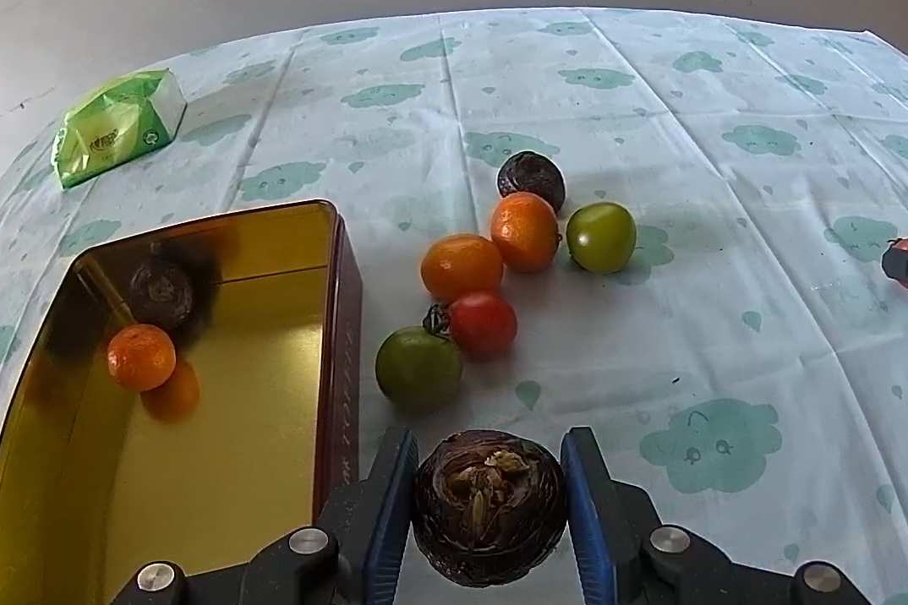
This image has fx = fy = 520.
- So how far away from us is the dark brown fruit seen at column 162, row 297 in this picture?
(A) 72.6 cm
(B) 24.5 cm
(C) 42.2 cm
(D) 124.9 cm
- B
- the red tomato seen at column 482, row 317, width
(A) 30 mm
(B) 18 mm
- A
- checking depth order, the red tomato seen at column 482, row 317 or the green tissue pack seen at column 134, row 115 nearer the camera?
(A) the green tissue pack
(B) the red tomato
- B
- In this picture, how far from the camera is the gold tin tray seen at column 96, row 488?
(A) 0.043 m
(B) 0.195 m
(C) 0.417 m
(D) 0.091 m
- B
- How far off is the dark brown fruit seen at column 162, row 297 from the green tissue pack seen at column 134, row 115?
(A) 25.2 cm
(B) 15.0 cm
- A
